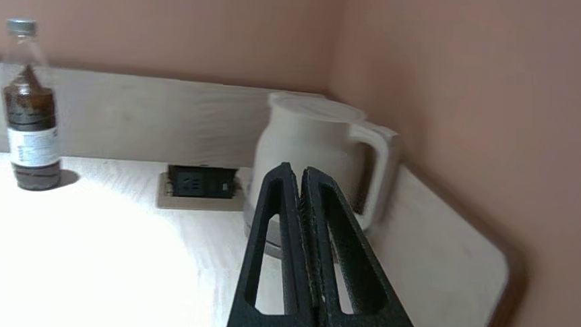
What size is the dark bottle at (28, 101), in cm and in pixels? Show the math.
Physical size ~ 22.8 cm
Endpoints: (19, 20), (39, 189)
Apparent size = sqrt((39 - 19)**2 + (189 - 20)**2) = 170 px
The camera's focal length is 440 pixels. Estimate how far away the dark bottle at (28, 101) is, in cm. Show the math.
Depth = focal length * physical size / apparent size = 440 * 22.8 / 170 = 59.0 cm
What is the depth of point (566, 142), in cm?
30.9
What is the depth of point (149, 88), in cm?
72.7
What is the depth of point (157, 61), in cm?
72.7
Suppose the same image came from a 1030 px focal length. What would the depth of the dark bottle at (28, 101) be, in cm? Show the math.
Depth = focal length * physical size / apparent size = 1030 * 22.8 / 170 = 138.1 cm
